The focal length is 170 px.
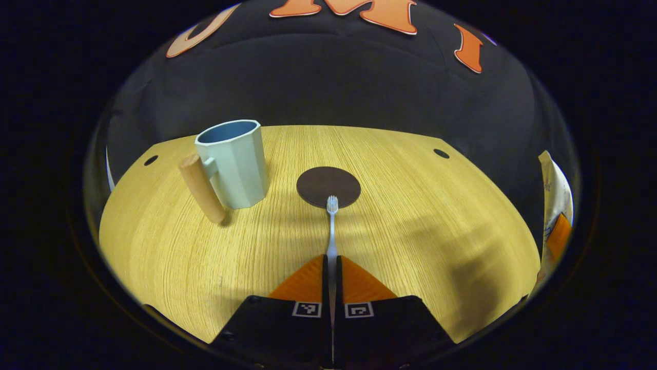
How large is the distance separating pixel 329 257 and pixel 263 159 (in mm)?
154

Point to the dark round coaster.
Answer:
[328,185]

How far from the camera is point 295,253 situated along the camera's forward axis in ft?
0.52

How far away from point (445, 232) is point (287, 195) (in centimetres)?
24.2

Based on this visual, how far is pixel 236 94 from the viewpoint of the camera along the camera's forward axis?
32.1cm

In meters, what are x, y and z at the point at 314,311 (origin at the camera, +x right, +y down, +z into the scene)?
(-0.006, 0.070, 0.059)

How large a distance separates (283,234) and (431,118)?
0.59 metres

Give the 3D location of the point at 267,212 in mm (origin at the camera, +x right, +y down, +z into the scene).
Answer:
(-77, 37, 199)

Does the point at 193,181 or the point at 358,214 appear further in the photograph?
the point at 358,214

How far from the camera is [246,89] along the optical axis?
0.32 meters

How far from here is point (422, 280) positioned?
134 mm

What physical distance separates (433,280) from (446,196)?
188 millimetres

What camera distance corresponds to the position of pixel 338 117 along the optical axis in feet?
1.42

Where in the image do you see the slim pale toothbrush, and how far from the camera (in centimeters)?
(332,226), 18.1 centimeters

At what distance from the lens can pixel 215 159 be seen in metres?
0.14

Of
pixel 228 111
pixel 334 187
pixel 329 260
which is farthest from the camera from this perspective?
pixel 228 111

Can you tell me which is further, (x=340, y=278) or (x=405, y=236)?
(x=405, y=236)

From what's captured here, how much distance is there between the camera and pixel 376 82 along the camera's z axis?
34.0 centimetres

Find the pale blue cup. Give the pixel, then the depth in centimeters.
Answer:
(233,162), 15.3 centimeters

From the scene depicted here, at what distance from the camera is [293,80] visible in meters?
0.32
